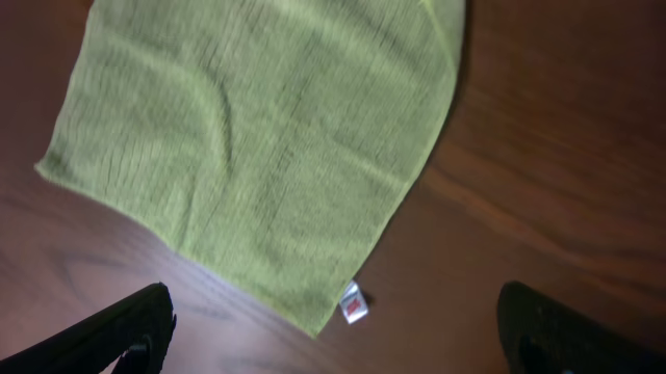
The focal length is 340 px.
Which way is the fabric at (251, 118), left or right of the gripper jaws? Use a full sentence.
To reach the fabric, the hand has to go left.
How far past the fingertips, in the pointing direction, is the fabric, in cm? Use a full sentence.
The axial distance from the jaws to the fabric is 20.0 cm.
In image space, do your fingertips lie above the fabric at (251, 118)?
No.
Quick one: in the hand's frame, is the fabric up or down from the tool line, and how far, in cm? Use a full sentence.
The gripper's vertical error to the fabric, expressed in its own frame, is 0.6 cm up.
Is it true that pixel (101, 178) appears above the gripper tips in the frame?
Yes.
